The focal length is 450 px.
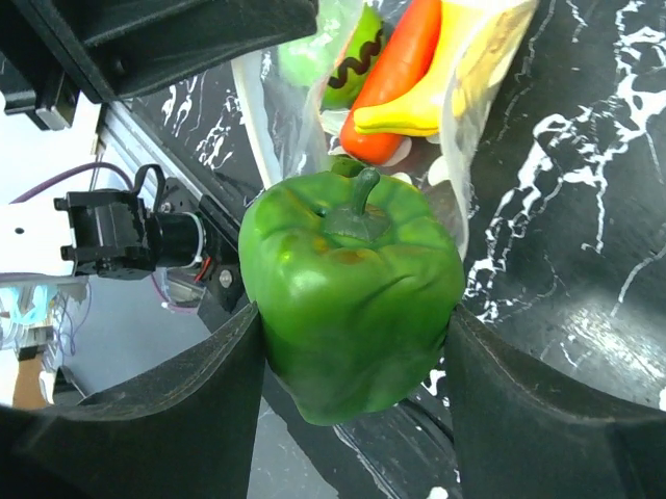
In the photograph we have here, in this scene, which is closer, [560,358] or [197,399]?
[197,399]

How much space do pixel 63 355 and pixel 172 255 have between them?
0.524 m

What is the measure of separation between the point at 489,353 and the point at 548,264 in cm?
21.4

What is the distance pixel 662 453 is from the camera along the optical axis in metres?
0.041

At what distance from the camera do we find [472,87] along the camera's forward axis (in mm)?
262

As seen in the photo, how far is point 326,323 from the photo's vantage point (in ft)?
0.385

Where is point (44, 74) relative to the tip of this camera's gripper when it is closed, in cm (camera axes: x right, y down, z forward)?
(-10.1, -7.7, 0.1)

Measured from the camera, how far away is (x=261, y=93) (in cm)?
20.5

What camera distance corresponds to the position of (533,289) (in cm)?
28.9

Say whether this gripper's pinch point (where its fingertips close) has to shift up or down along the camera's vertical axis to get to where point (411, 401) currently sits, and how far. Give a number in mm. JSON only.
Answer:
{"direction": "down", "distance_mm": 102}

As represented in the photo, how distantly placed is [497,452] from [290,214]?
0.267ft

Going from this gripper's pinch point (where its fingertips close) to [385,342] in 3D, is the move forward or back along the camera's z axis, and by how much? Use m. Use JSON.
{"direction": "back", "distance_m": 0.021}

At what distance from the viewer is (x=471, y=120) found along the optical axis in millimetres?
281

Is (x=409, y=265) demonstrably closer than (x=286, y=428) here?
Yes

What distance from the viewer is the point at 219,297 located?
0.522 metres

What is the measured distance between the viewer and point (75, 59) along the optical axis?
0.151 m

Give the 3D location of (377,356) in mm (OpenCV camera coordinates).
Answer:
(13, 31, 130)

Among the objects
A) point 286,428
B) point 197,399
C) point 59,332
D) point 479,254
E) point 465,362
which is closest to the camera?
point 197,399

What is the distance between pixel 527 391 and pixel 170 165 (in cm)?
58.8

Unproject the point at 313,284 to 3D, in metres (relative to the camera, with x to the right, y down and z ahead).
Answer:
(-0.005, 0.009, 0.114)

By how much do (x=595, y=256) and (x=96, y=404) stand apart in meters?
0.276

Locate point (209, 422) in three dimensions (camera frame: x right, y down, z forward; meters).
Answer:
(-0.023, 0.032, 0.085)

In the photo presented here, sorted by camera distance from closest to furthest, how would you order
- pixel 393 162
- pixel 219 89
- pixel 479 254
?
pixel 479 254
pixel 393 162
pixel 219 89

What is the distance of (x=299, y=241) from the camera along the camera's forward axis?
4.79 inches

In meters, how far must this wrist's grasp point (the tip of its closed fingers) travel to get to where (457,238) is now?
0.185

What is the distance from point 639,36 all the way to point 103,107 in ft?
2.379

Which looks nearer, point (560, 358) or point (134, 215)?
point (560, 358)
